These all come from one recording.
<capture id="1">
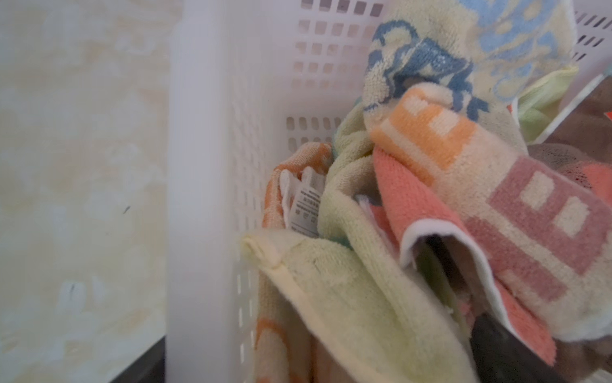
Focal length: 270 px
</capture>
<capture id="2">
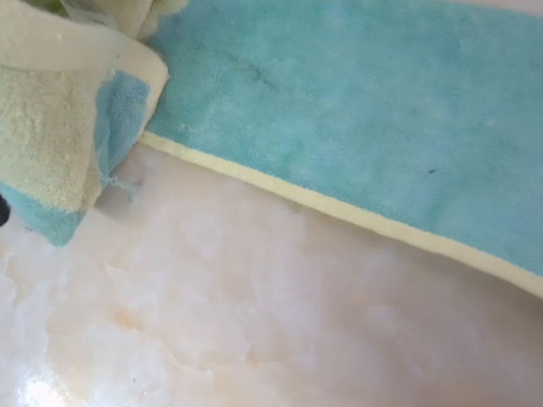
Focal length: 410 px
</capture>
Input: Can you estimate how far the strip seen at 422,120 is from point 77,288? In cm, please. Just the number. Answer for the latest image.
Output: 17.9
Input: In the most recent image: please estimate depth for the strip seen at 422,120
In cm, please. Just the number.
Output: 19.6
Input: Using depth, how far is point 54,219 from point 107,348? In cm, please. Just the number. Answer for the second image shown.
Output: 7.0
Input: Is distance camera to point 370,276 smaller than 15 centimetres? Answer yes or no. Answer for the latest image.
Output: no
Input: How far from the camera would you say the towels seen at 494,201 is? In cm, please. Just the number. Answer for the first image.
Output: 9.2
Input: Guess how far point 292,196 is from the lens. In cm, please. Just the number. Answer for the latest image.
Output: 19.5
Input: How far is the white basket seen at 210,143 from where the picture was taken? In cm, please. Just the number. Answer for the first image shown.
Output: 9.0
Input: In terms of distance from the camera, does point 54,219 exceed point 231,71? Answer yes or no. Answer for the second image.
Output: no
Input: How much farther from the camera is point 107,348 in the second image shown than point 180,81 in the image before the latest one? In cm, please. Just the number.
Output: 9.4
